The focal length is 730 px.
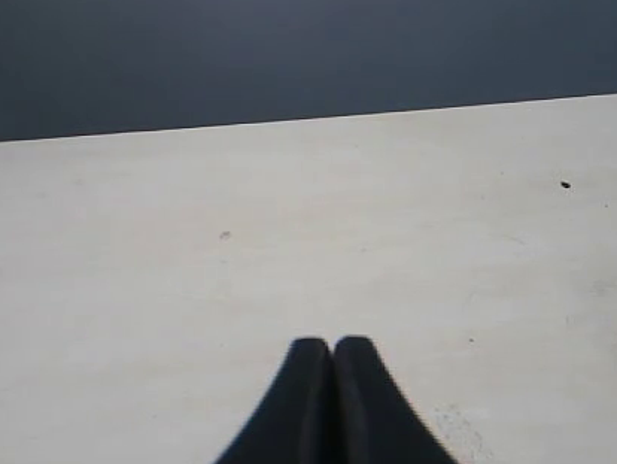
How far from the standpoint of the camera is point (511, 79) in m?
1.00

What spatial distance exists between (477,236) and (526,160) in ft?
0.42

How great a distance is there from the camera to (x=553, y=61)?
985mm

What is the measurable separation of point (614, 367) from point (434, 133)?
31.4 cm

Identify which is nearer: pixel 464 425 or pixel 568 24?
pixel 464 425

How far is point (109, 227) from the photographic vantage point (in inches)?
21.77

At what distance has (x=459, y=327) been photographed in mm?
434

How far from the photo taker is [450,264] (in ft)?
1.60

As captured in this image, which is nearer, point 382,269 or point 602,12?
point 382,269

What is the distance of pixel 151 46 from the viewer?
3.112 ft

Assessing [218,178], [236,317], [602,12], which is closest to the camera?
[236,317]

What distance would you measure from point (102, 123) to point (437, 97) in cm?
46.1

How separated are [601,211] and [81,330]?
1.216 ft

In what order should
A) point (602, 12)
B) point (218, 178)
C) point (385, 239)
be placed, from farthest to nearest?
point (602, 12) → point (218, 178) → point (385, 239)

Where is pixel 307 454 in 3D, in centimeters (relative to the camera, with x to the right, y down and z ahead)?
(0.0, 2.5, 8.5)

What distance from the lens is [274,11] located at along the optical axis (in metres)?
0.93

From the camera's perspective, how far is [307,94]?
993 mm

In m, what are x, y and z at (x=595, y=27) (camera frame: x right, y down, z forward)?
(0.381, -0.271, 0.962)

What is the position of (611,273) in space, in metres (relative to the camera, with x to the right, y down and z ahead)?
(0.194, 0.027, 0.471)

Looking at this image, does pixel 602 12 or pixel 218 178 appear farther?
pixel 602 12

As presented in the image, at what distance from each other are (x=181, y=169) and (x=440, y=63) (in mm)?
484

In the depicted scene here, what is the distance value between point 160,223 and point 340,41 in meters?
0.49

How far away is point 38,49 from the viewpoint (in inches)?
37.37
